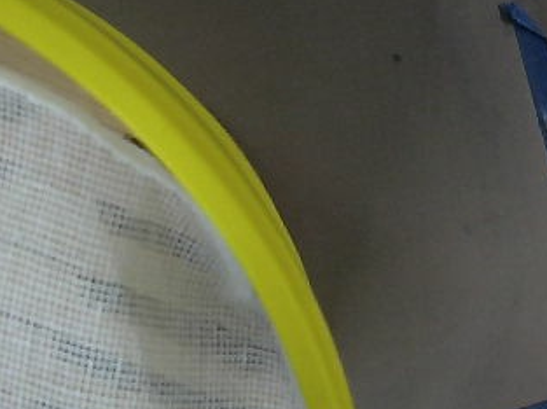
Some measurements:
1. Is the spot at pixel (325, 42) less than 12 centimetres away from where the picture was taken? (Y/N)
N
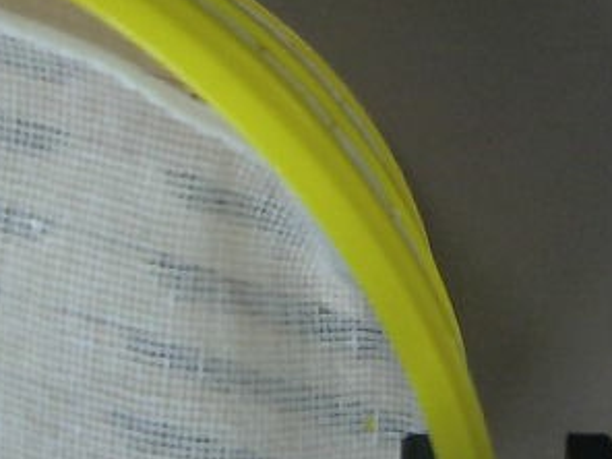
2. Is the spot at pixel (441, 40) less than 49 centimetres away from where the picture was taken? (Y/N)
Y
